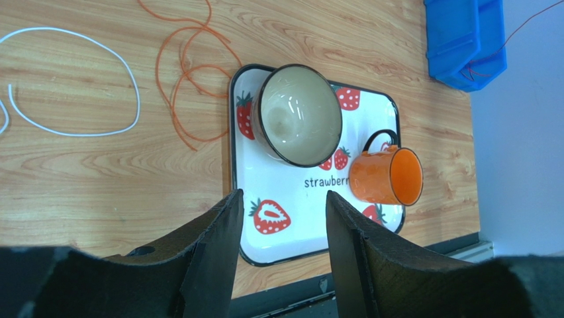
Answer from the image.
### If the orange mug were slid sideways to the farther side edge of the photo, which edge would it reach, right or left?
left

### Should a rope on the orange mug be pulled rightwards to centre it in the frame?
no

